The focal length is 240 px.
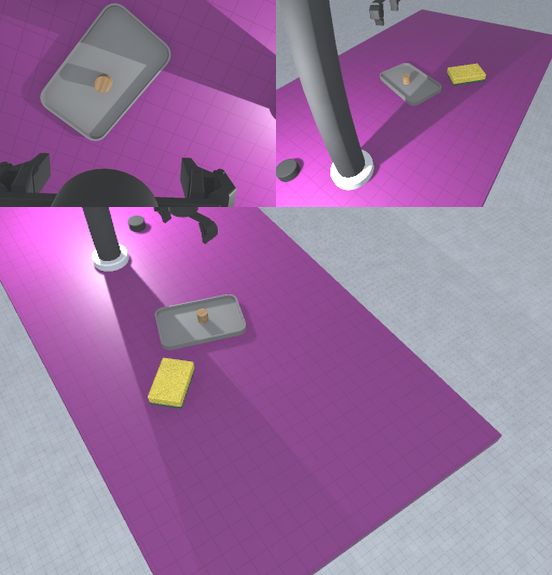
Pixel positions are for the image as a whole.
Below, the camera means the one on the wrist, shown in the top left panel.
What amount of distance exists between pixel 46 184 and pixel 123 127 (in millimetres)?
177

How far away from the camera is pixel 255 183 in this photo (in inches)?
17.63

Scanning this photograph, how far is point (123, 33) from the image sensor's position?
1.216 ft

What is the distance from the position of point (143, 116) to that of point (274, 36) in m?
0.24

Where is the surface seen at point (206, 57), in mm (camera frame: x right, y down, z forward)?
(108, -72, 386)

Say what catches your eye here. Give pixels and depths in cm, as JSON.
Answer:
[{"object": "cylinder", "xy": [103, 83], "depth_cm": 36.4}, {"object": "tray", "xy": [113, 56], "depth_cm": 37.9}]

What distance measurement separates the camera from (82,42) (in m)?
0.37

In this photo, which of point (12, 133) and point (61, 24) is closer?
point (61, 24)

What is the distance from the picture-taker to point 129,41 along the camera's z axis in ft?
1.23

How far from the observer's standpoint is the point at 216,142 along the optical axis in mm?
425

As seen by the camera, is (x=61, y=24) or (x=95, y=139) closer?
(x=61, y=24)

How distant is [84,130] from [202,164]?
0.710 feet

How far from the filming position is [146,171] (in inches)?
17.19

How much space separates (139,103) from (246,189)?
25.8cm

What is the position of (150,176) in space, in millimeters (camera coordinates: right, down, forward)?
(23, 132, 439)

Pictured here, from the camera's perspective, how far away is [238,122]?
1.364 ft

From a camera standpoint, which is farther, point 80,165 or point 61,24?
point 80,165

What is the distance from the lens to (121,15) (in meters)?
0.36
